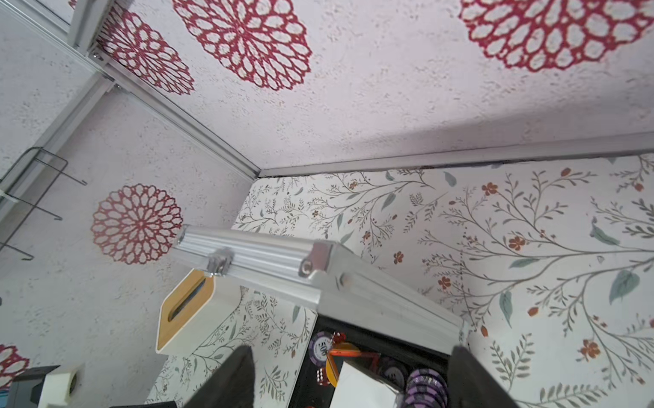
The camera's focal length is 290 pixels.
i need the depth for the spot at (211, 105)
0.649 meters
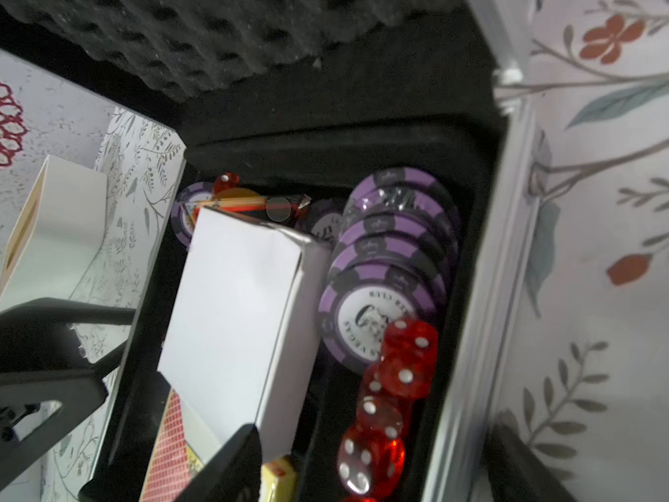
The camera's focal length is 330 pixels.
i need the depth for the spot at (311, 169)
0.141 meters
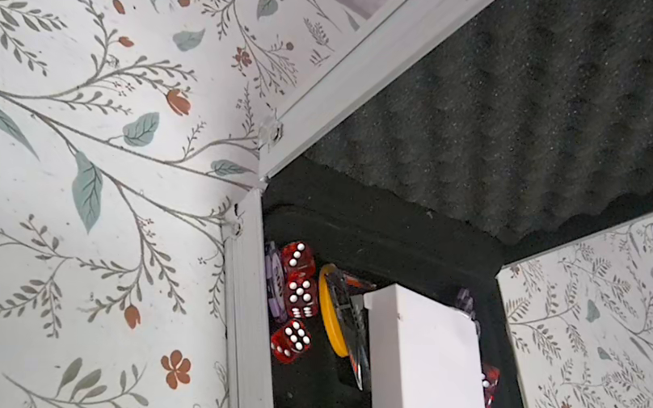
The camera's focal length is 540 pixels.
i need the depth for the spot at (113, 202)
0.262 meters
